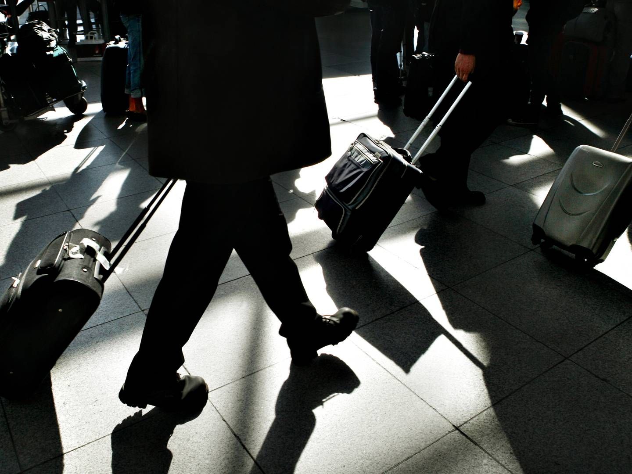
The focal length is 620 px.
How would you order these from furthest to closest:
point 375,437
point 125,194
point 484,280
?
point 125,194 > point 484,280 > point 375,437

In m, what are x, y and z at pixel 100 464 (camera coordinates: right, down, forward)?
(-0.66, 0.70, 1.89)

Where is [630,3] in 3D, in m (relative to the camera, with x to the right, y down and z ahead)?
(3.07, -2.28, 6.01)

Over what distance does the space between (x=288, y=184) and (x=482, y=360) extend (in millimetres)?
2029

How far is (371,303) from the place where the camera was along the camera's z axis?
2.75 m

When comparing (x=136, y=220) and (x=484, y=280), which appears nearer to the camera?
(x=136, y=220)

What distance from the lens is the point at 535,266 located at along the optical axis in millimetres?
3096

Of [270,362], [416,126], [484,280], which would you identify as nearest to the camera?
[270,362]

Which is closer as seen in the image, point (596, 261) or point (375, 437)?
point (375, 437)

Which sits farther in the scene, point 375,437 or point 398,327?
point 398,327

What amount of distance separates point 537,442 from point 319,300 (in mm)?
1110

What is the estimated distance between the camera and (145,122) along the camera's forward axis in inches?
212

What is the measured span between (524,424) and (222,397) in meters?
1.04

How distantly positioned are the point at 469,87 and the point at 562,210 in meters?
0.90

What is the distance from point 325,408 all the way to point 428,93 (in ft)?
11.8

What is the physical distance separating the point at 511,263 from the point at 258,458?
5.78 feet

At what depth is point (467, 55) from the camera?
3.28 metres

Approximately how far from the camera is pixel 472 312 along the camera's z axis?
8.86 feet

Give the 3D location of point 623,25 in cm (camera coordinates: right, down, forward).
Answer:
(304, -209, 610)

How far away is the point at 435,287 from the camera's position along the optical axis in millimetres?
2896

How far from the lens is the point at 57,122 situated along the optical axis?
5.41 meters

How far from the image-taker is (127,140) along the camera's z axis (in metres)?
4.95

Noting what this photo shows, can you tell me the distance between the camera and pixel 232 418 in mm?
2076
